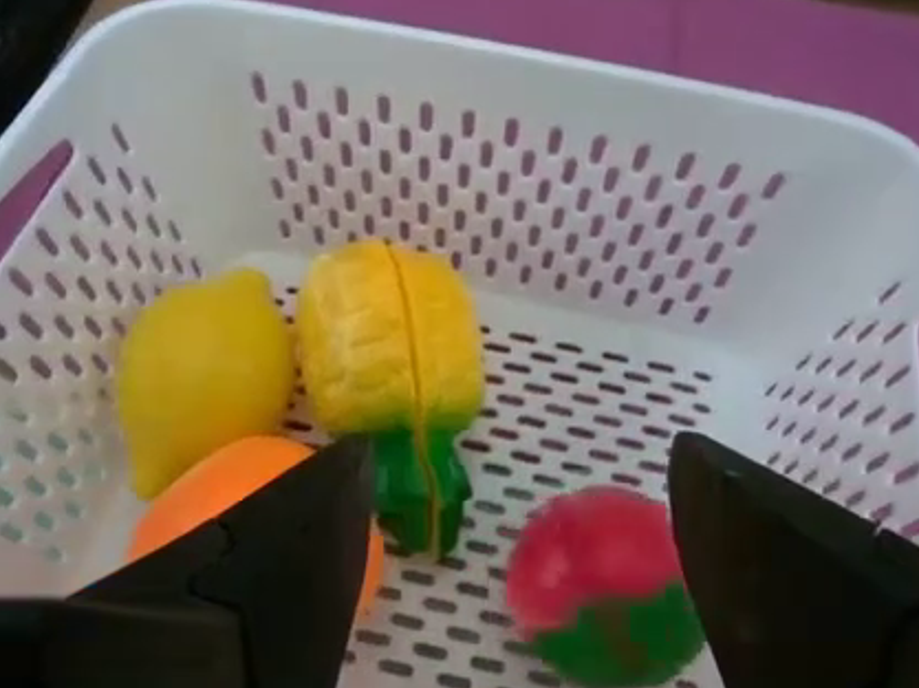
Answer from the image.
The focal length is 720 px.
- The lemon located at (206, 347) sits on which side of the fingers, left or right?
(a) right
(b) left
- b
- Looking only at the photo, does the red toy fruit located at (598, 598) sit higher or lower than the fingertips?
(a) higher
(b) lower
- b
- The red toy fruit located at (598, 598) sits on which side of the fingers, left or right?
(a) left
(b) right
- b
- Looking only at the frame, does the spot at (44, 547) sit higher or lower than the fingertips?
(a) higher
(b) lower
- b
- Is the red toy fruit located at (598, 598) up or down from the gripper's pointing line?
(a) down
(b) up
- a
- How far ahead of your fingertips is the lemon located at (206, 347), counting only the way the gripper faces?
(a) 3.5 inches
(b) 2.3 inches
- b
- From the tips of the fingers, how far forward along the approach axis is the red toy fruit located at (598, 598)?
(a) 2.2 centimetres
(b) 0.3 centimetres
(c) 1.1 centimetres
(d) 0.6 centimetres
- a
